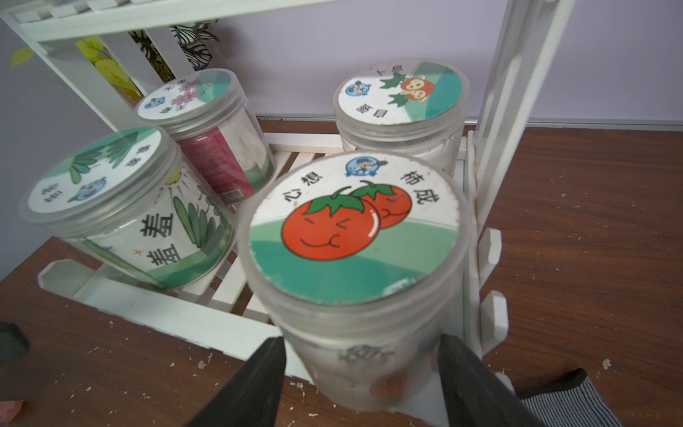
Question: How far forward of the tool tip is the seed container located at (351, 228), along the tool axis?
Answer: about 0.7 centimeters

